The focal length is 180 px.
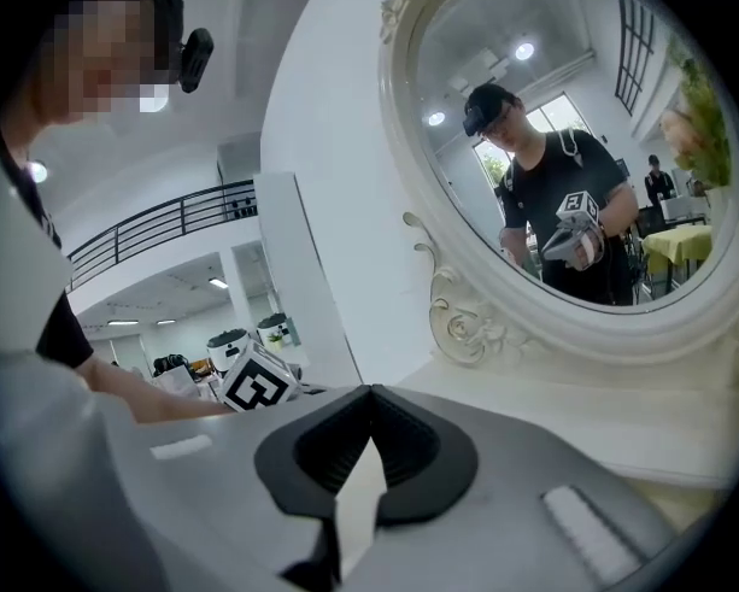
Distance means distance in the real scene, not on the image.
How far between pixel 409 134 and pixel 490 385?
45.1 centimetres

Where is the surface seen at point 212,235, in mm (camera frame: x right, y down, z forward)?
(-2697, -1033, 2472)

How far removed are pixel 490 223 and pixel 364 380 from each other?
3.401 ft

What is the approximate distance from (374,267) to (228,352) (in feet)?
7.292

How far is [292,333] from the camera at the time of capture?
1523 millimetres

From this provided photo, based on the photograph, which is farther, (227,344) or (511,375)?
(227,344)

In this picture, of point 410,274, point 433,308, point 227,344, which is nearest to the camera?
point 433,308

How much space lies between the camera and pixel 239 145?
3200 millimetres

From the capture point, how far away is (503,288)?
21.0 centimetres

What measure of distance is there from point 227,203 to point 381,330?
13.303ft

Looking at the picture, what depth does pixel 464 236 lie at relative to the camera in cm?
24.3

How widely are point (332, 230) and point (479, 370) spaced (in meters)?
0.719

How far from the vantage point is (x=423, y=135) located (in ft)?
0.804

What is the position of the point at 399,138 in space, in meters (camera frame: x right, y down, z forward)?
(0.052, -0.277, 0.256)

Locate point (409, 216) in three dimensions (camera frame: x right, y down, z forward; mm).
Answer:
(72, -144, 309)

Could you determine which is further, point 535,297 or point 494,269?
point 494,269

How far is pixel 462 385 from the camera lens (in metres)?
0.285

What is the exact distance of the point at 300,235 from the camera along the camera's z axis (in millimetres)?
1000

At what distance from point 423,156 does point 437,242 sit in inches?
6.09

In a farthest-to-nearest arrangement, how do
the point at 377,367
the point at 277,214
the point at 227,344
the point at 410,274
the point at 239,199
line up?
the point at 239,199
the point at 227,344
the point at 277,214
the point at 377,367
the point at 410,274

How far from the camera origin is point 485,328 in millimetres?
263

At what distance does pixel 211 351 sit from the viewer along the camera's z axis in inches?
69.01

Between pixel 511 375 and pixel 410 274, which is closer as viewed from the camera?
pixel 511 375
